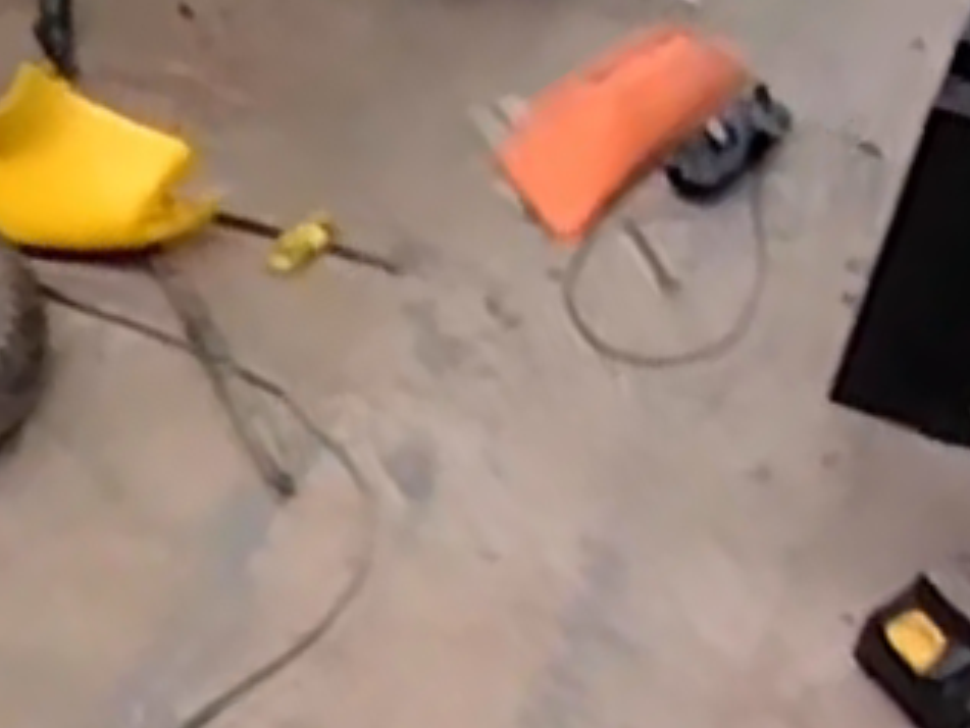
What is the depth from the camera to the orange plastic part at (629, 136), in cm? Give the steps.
Edges: (529, 212), (719, 40)
True span across the line of sight ≈ 21.3 cm
Span in the image = √((719 − 529)² + (212 − 40)²) = 256 px
Focal length ≈ 1930 px
Distance from the camera = focal length × true span ÷ span in the image = 1930 × 21.3 ÷ 256 = 160.6 cm
